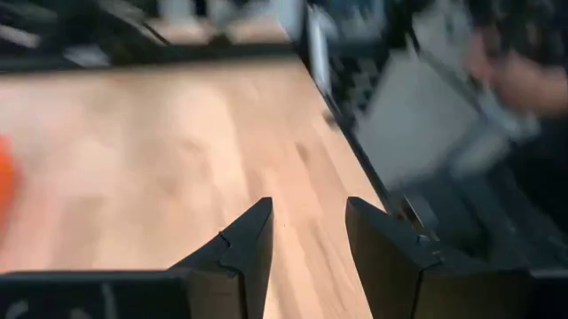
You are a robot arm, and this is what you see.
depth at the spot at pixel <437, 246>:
7 centimetres
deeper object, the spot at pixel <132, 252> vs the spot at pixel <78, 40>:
the spot at pixel <132, 252>
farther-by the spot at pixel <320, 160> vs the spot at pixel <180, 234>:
11 centimetres
